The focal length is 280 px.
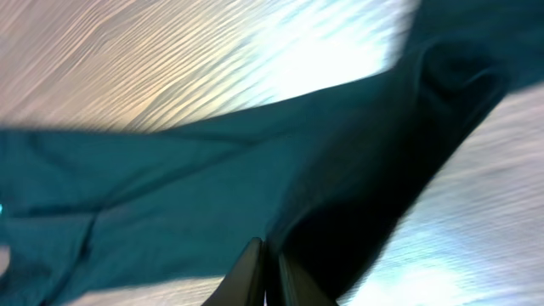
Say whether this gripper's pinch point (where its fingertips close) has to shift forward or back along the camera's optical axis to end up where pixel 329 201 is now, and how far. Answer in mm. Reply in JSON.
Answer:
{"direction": "forward", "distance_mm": 146}

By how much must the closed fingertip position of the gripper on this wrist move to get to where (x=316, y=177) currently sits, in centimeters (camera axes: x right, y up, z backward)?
(4.2, 1.2, -15.0)

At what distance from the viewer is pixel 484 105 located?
0.200 m

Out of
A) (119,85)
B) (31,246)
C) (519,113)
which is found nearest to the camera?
(519,113)

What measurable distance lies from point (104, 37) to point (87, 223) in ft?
0.736

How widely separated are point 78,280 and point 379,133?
0.413m

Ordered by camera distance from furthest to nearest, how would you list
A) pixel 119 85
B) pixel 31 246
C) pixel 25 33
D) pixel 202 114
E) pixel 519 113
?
pixel 31 246 → pixel 25 33 → pixel 119 85 → pixel 202 114 → pixel 519 113

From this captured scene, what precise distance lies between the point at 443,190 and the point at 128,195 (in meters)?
0.327

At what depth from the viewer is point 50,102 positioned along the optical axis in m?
0.349

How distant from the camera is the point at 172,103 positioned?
292 mm

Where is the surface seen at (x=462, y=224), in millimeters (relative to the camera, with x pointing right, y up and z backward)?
(158, -60, -223)

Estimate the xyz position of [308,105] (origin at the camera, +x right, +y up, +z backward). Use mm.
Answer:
(35, 41, -246)

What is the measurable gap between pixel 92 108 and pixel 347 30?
0.299 m

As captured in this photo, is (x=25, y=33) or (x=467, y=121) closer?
(x=467, y=121)

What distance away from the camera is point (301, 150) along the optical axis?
0.250m

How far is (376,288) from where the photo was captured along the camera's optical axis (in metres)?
0.253

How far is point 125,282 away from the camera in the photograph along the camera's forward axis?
0.345 m

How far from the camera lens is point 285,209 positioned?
26.1 cm

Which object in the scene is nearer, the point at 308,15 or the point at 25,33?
the point at 308,15

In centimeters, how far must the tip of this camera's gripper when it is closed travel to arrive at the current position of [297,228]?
16.6

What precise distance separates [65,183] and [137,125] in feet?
0.456

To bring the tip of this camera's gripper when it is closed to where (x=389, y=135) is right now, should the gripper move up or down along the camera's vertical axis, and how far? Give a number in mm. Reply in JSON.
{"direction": "up", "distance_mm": 48}

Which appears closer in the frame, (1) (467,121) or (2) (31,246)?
(1) (467,121)

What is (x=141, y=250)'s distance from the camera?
1.078 feet

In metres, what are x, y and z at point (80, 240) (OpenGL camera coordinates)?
(-0.241, -0.113, -0.347)

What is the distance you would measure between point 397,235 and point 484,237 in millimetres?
65

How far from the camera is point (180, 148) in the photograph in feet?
0.957
